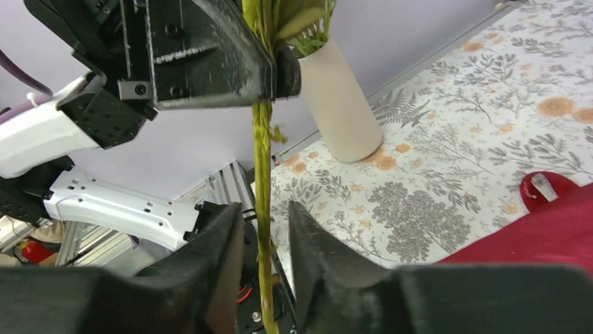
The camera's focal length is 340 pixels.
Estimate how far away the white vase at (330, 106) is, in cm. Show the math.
Actual size ≈ 8.5 cm
Edge pixels: (313, 115), (362, 91)
Size in pixels = √((362 − 313)² + (115 − 91)²) = 55 px
Distance = focal length × actual size ÷ size in pixels = 340 × 8.5 ÷ 55 = 52.5 cm
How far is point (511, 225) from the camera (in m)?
0.398
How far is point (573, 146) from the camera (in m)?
0.423
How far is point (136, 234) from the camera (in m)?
0.456
